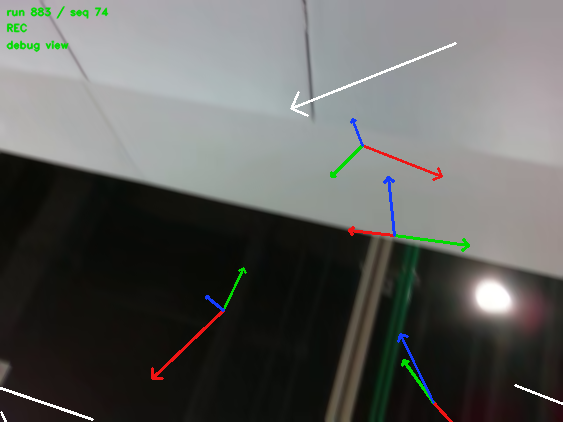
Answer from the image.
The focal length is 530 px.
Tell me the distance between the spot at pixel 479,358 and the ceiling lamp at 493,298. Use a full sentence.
Going straight from the spot at pixel 479,358 to the ceiling lamp at 493,298 covers 0.27 meters.
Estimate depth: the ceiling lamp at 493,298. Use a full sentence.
The ceiling lamp at 493,298 has a depth from the camera of 2.27 meters.
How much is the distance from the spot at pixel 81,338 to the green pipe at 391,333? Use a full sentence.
The distance from the spot at pixel 81,338 to the green pipe at 391,333 is 1.35 meters.
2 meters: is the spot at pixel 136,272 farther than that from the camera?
Yes.
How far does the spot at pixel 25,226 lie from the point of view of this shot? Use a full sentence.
The spot at pixel 25,226 has a depth from the camera of 2.74 meters.
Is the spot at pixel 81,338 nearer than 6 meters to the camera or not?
Yes.
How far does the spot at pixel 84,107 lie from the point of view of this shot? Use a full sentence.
Looking through the camera, the spot at pixel 84,107 is about 1.01 meters away.
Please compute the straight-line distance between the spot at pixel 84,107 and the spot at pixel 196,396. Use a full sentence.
distance from the spot at pixel 84,107 to the spot at pixel 196,396 is roughly 1.52 meters
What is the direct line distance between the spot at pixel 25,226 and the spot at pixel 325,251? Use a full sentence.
Measured point to point, the spot at pixel 25,226 and the spot at pixel 325,251 are 1.54 meters apart.
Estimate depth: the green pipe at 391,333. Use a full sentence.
Relative to the camera, the green pipe at 391,333 sits at a depth of 2.23 meters.
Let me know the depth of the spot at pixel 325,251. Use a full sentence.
In this image, the depth of the spot at pixel 325,251 is roughly 2.46 meters.
